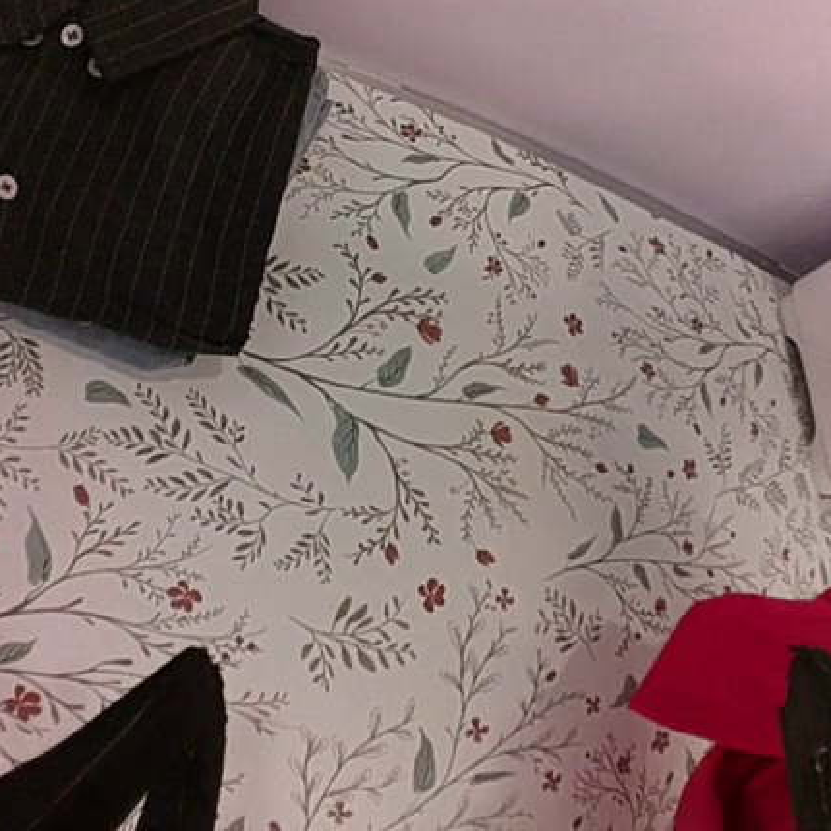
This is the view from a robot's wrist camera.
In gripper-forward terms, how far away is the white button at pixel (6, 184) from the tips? Approximately 16.6 cm.
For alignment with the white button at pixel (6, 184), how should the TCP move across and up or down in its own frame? Left by 21.1 cm, up by 6.0 cm.
